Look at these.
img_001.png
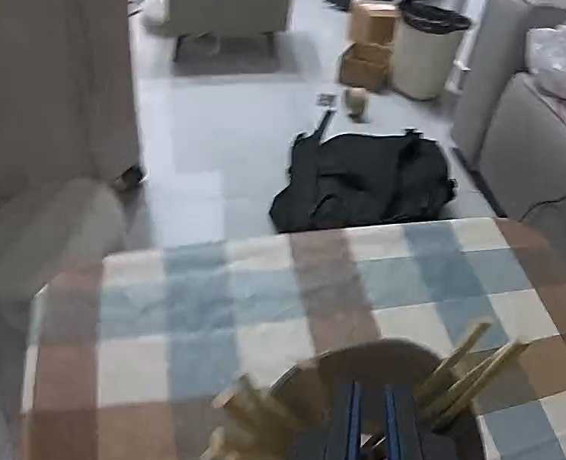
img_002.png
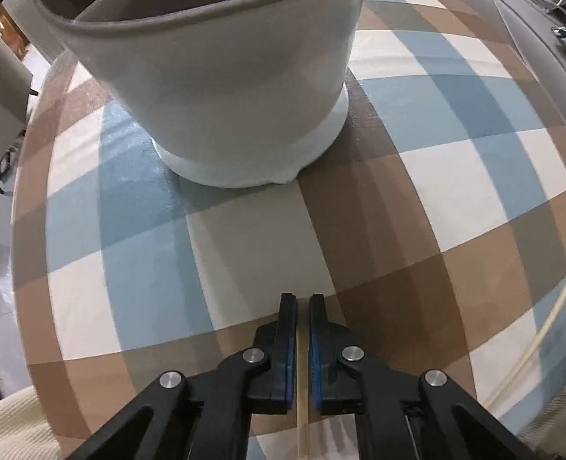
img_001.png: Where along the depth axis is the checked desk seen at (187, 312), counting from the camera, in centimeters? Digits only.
42.3
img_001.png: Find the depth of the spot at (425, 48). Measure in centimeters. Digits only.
135.1
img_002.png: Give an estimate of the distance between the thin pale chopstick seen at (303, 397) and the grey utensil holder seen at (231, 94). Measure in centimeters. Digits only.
12.2
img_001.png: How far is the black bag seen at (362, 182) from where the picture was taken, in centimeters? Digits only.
101.6
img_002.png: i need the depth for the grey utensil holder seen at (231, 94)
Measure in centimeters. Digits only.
6.3
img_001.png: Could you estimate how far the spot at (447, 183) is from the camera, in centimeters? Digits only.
99.6
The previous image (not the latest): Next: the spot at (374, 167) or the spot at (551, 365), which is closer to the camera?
spot at (551, 365)
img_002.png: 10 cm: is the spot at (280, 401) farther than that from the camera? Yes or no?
no
